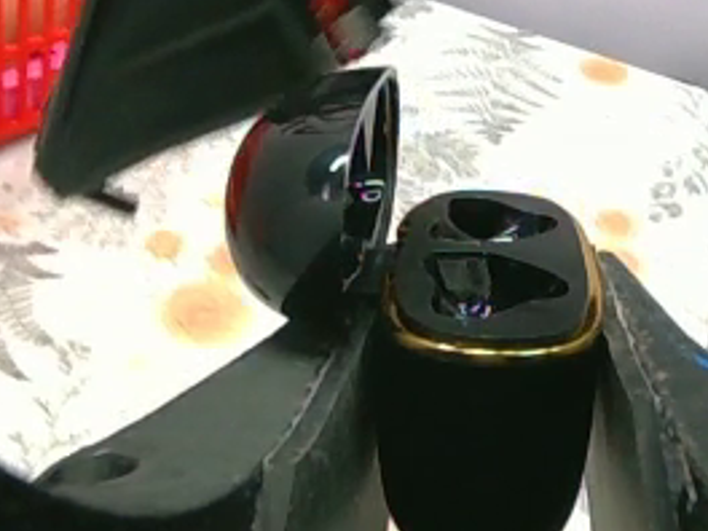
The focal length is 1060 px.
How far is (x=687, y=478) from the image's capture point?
7.1 cm

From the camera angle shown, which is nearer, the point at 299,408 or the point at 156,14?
the point at 299,408

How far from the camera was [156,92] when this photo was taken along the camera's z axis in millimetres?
268

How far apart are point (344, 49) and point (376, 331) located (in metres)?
0.147

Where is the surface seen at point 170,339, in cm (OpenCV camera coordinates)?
(-8.4, 3.3, 51.6)

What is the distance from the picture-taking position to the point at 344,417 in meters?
0.094

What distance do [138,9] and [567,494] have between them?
178 mm

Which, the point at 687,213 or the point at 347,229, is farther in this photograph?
the point at 687,213

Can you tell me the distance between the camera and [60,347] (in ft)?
1.663

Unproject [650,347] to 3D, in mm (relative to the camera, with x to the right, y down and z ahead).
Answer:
(29, 8, 102)

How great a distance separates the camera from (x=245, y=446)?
82 mm

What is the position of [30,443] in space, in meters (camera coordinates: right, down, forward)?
(-0.131, 0.072, 0.466)

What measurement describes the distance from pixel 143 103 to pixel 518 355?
0.592 feet

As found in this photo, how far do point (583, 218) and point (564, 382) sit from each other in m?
0.514

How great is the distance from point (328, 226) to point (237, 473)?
0.035m

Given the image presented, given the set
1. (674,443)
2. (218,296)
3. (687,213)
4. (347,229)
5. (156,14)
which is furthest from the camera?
(687,213)

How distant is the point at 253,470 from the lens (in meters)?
0.074

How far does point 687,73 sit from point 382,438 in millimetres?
744

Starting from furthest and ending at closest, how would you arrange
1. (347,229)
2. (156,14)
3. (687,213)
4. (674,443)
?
(687,213) > (156,14) > (347,229) > (674,443)

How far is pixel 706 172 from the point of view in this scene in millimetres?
659

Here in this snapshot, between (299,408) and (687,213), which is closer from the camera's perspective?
(299,408)

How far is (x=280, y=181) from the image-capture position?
0.356 feet

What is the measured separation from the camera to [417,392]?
4.53 inches
